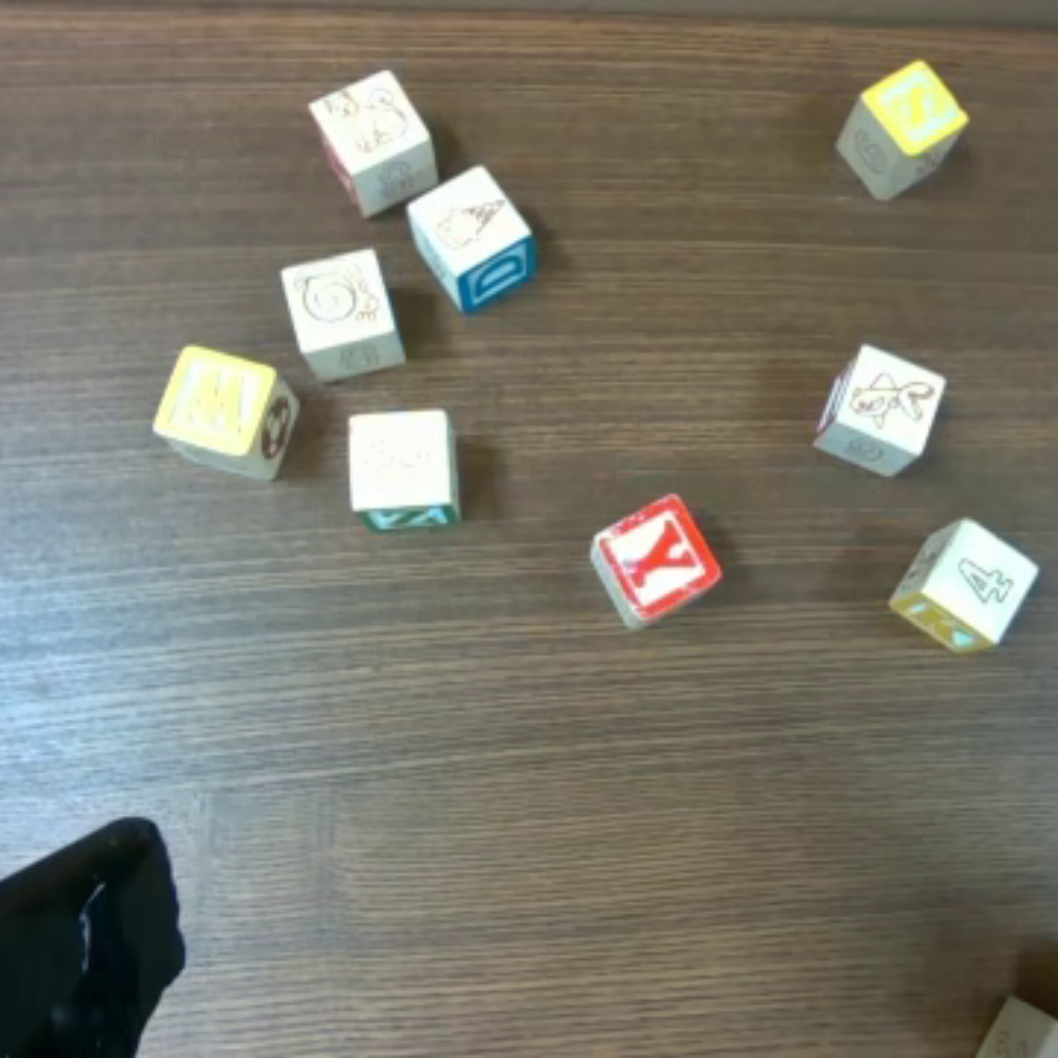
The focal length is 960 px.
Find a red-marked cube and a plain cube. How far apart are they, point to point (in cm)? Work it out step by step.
Red-marked cube: at (650, 553), depth ≈ 29.1 cm
Plain cube: at (474, 236), depth ≈ 30.9 cm
Gap across the image ≈ 11.7 cm
Depth gap = 30.9 - 29.1 = 1.8 cm
Straight-line distance = √(gap across the image² + depth gap²) = √(11.7² + 1.8²) = 11.8 cm
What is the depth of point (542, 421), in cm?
33.0
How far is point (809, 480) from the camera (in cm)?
33.4
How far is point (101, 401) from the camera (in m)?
0.317
